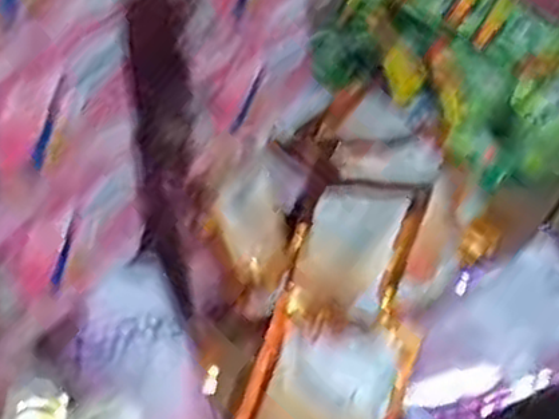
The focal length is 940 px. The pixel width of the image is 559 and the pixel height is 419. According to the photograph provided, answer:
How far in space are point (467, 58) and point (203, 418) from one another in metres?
0.475

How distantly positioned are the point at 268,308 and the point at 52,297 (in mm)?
302

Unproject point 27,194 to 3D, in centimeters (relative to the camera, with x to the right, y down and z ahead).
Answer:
(-12.2, -0.7, 44.5)

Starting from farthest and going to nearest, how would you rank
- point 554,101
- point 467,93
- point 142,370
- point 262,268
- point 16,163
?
point 467,93 > point 554,101 > point 262,268 > point 142,370 > point 16,163

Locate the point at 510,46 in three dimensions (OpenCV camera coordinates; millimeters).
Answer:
(230, -164, 952)

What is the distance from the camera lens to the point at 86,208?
19.05 inches

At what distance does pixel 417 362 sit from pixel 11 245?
1.299 feet

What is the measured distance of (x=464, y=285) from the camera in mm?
770

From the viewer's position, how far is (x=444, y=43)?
97.0 cm

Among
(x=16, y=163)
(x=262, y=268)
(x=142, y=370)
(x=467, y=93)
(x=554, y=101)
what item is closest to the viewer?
(x=16, y=163)

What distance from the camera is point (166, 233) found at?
29.66 inches

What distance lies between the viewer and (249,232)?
76.8 centimetres

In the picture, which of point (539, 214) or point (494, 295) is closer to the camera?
point (494, 295)

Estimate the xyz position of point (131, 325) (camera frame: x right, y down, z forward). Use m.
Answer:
(-0.112, 0.088, 0.709)

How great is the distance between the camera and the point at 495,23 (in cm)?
95.3

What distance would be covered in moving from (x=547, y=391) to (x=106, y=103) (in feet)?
1.447

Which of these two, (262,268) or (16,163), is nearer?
(16,163)

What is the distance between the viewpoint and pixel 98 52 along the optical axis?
442 mm

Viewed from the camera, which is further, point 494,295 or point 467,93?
point 467,93

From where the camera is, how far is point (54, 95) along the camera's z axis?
43.0 cm

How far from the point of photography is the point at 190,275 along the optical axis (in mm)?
780

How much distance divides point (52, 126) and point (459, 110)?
1.876ft

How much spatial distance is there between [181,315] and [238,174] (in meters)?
0.123
